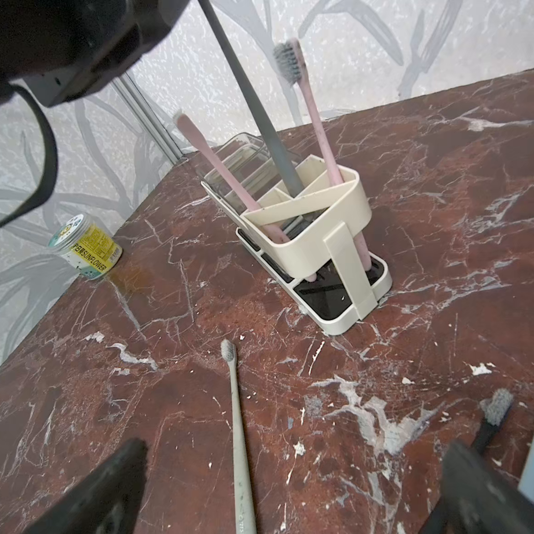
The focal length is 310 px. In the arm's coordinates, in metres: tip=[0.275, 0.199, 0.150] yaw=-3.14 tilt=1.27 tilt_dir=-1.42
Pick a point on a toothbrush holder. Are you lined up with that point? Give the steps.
Toothbrush holder: at (337, 208)
Spot straight below the gripper: (392, 525)
Gap right in the image ≈ 0.020 m, after correcting for the viewing angle (in raw pixels, the point is left of the landing spot)
Gap up in the image ≈ 0.149 m
Image right, in the arm's axes = (cos(yaw), sin(yaw)) = (cos(-3.14), sin(-3.14)) = (-1.000, -0.002)
Image up, in the arm's axes = (-sin(yaw), cos(yaw)) = (0.002, -1.000)
Move = gap right × image right + gap up × image up = 0.020 × (-1.000, -0.002) + 0.149 × (0.002, -1.000) = (-0.020, -0.149) m
Target = tip + move = (0.275, 0.199) + (-0.020, -0.149) = (0.255, 0.050) m
Distance to move = √((-0.020)² + (-0.149)²) = 0.150 m
Lined up (within 0.02 m)? 0.150 ≥ 0.02, so no
